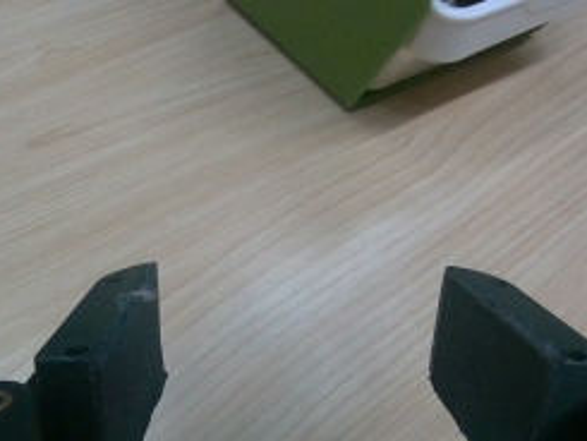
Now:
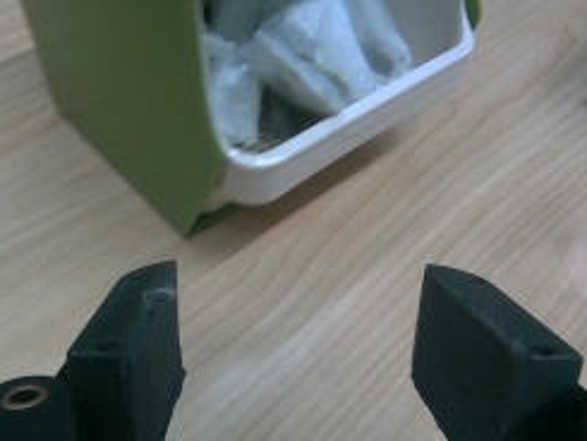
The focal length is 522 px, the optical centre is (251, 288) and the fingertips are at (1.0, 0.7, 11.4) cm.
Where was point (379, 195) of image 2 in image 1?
[526, 97]
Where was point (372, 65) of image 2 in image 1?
out of view
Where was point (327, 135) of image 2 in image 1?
[515, 4]
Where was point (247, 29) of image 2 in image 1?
out of view
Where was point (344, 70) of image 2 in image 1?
out of view
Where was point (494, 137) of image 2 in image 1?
out of view
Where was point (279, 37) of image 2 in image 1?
out of view
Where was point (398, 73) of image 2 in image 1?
out of view
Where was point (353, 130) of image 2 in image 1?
[537, 7]
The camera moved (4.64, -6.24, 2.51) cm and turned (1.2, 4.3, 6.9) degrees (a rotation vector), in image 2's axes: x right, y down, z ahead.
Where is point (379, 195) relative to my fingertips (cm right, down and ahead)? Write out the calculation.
Same point in image 1: (526, 97)
Lens distortion: small
Without the rotation = (526, 97) rotated by (-1.2, -4.3, -6.9) degrees = (453, 88)
Shift in y = 88 - 195 = -107 px
Pixels from centre = 88 - 288 = -200 px
Depth = (focal length * move down - pixels from centre * move ahead) / shift = (522 * (-6.24) - (-200) * 2.51) / (-107) = (-3257.28 - (-502)) / (-107) = -2755.28 / (-107) = 25.8 cm
Right of the camera = (x - centre x) * depth / focal length = (379 - 251) * 25.8 / 522 = 6.3 cm
Down from the camera = (y - centre y) * depth / focal length = (195 - 288) * 25.8 / 522 = -4.6 cm
From the fingertips = (right, down, depth) - fingertips = (6.3, -4.6, 25.8) - (1.0, 0.7, 11.4) = (5.3, -5.3, 14.4) cm
If I closed now, would that point be between the fingertips? no
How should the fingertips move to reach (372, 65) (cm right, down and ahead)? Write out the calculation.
Same point in image 1: out of view, so can't triangulate
Depth: about 22.3 cm
Right of the camera = (x - centre x) * depth / focal length = (372 - 251) * 22.3 / 522 = 5.2 cm
Down from the camera = (y - centre y) * depth / focal length = (65 - 288) * 22.3 / 522 = -9.5 cm
From the fingertips = (right, down, depth) - fingertips = (5.2, -9.5, 22.3) - (1.0, 0.7, 11.4) = (4.2, -10.2, 10.9) cm
If I closed now, would that point be between the fingertips? no
